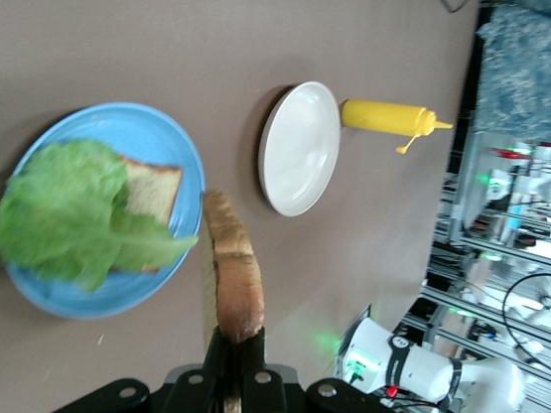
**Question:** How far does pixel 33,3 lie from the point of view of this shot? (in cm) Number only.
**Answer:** 27.7

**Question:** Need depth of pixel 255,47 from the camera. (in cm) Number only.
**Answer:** 47.8

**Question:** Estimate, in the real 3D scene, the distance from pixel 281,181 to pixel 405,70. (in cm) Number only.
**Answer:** 50.4

